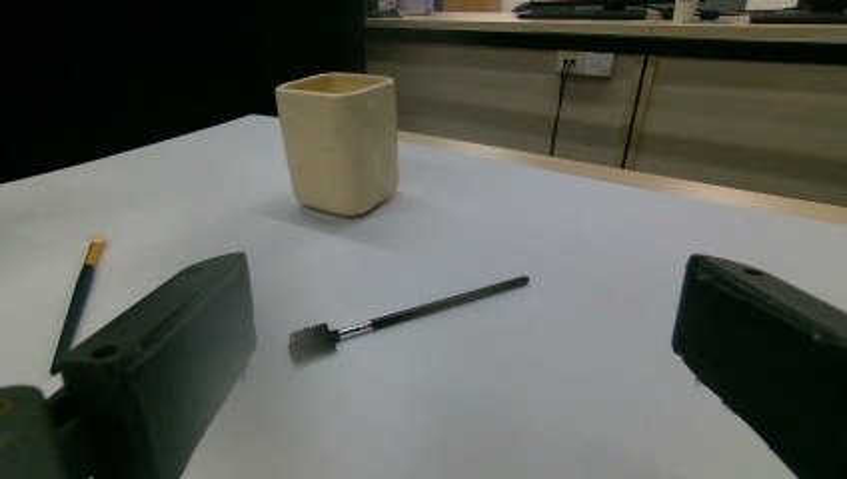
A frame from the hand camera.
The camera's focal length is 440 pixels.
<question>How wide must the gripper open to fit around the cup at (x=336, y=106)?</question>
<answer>About 3.8 inches, judging by the image.</answer>
